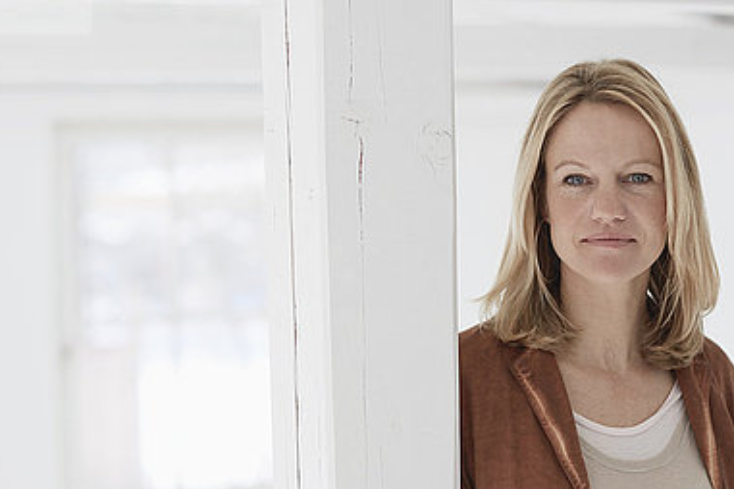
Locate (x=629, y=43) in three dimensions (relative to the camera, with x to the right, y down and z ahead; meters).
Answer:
(0.62, -0.47, 2.50)

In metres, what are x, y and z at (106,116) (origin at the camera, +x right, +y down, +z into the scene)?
(-1.07, -0.52, 4.37)

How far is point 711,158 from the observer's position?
3862mm

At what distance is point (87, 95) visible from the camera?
4245mm

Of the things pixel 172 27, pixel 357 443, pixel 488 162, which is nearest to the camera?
pixel 357 443

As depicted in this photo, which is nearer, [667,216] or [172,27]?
[667,216]

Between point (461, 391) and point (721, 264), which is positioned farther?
point (721, 264)

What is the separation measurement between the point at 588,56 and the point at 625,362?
1520mm

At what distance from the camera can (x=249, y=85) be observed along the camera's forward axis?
328 centimetres

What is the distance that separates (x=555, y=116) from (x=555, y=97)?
0.02 meters

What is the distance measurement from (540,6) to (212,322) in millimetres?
3199

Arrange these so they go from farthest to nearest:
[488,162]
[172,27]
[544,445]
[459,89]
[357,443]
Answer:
[488,162] > [459,89] > [172,27] > [544,445] > [357,443]

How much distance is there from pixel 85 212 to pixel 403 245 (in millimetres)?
3836

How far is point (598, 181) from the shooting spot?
1035mm

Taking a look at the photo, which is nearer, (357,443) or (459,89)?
(357,443)

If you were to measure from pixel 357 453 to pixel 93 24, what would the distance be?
5.22 feet

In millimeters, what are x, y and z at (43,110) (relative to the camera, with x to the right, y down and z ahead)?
(-1290, -533, 4249)

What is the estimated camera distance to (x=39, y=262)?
4.21m

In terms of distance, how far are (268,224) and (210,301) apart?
148 inches

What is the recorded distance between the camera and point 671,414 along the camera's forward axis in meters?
1.09

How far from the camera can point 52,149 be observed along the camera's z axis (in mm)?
4240

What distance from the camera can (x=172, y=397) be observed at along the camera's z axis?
14.8 ft

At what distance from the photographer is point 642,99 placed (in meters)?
1.03
